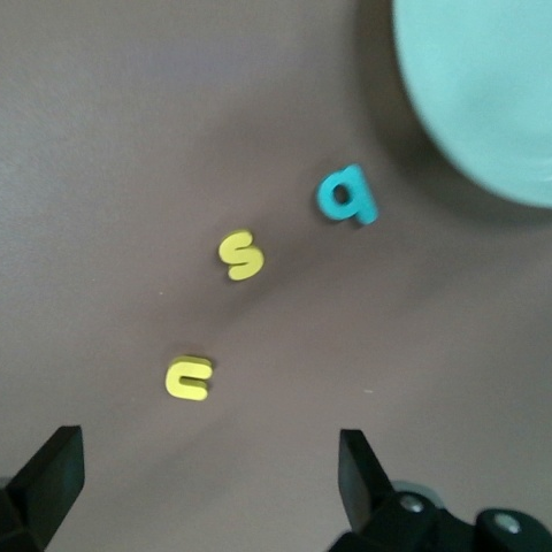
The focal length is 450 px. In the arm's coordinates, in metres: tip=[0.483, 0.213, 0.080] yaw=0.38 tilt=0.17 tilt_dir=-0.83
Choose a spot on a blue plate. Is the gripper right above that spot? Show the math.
Blue plate: at (506, 77)
Going straight down, the gripper lands at: (213, 339)
Gap right in the picture: about 0.149 m
Gap up in the picture: about 0.136 m
Picture right, in the arm's axes = (cos(yaw), sin(yaw)) = (cos(0.38), sin(0.38)) = (0.929, 0.371)
Picture up, in the arm's axes = (-sin(yaw), cos(yaw)) = (-0.371, 0.929)
Move = gap right * picture right + gap up * picture up = 0.149 * (0.929, 0.371) + 0.136 * (-0.371, 0.929) = (0.088, 0.182) m
Target = tip + move = (0.483, 0.213) + (0.088, 0.182) = (0.571, 0.395) m
Distance to move = sqrt(0.088^2 + 0.182^2) = 0.202 m
Lined up (within 0.02 m)? 0.202 >= 0.02, so no
